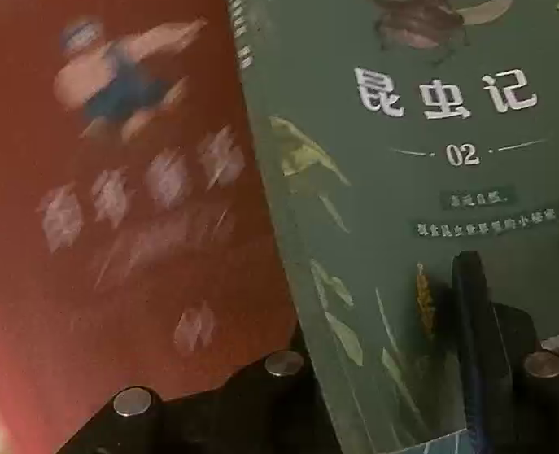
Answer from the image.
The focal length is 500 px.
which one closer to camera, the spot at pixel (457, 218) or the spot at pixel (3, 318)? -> spot at pixel (457, 218)
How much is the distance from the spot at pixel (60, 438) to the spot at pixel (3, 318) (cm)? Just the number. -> 4.5
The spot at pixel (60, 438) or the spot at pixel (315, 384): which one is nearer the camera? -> spot at pixel (315, 384)
